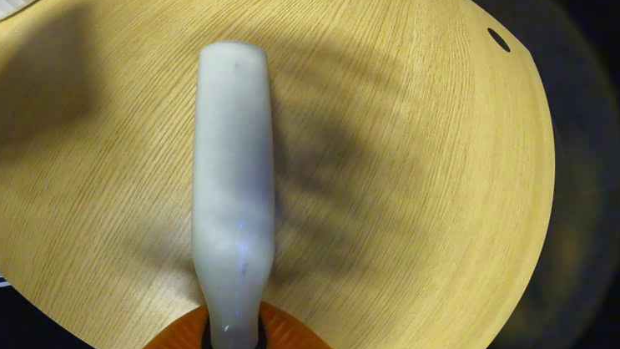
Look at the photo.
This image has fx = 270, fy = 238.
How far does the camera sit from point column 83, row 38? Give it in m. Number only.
0.14
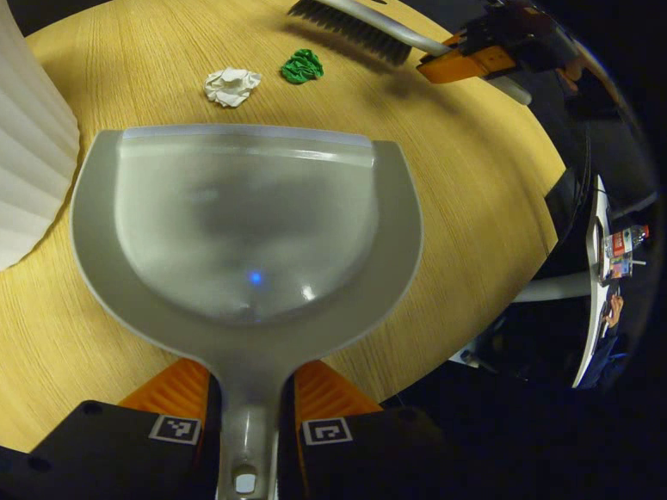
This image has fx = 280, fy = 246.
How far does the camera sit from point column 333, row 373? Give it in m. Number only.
0.12
